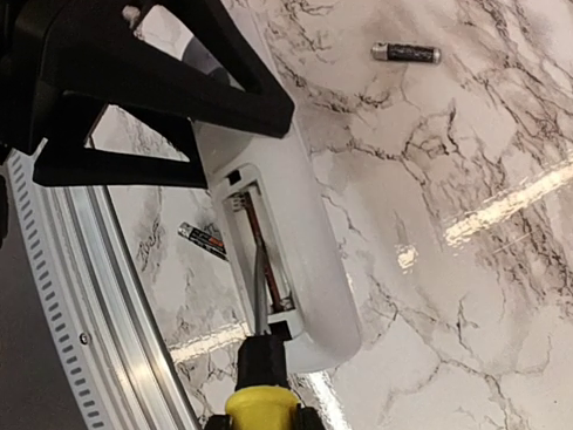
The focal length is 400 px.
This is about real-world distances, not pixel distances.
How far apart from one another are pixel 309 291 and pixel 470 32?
0.20 m

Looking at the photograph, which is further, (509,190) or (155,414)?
(155,414)

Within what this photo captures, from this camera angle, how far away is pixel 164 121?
0.17 m

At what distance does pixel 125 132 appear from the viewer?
0.30m

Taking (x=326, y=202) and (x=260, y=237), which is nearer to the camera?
(x=260, y=237)

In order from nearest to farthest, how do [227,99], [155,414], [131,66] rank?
1. [131,66]
2. [227,99]
3. [155,414]

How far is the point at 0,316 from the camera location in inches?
14.20

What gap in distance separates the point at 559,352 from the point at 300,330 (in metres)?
0.18

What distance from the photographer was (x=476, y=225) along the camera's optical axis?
0.704 feet

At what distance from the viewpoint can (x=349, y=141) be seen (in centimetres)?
24.3

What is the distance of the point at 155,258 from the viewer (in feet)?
0.94

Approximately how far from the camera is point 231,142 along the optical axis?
14.0cm

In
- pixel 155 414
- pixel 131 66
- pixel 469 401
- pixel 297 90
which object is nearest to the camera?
pixel 131 66

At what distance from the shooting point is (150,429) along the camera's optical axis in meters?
0.28

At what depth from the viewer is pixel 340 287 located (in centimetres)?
13.1

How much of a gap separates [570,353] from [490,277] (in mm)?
71

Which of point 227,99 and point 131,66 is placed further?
point 227,99

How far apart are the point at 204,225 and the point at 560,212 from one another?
0.750ft

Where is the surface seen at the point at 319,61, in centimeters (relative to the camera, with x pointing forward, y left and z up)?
(25.2, -2.3, 10.0)

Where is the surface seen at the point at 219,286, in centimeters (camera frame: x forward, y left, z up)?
(26.9, 4.5, -4.9)

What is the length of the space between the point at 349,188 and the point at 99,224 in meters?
0.21

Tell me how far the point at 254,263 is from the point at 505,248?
154 mm

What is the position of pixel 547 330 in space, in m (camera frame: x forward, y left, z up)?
(0.195, -0.153, -0.065)
